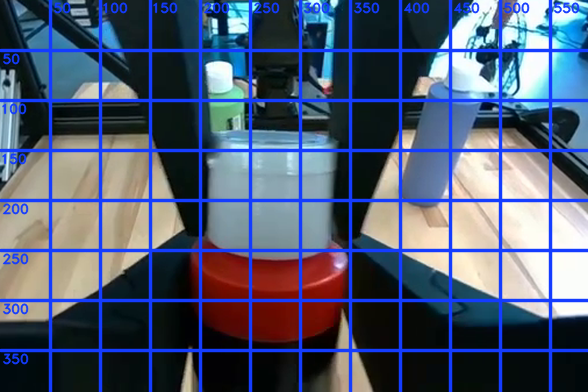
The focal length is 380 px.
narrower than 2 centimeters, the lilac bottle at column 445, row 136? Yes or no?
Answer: no
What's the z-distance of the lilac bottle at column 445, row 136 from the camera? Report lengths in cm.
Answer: around 38.4 centimeters
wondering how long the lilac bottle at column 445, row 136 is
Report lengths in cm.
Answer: around 16.2 centimeters
